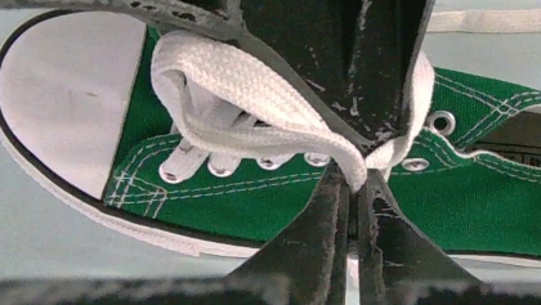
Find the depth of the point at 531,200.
18.9 cm
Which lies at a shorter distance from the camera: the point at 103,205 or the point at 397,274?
the point at 397,274
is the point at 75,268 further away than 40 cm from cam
no
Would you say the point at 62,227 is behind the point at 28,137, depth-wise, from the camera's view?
yes
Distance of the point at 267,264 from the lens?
8.4 cm
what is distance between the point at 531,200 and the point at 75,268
18.0 cm
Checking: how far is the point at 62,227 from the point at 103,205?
4.1 cm
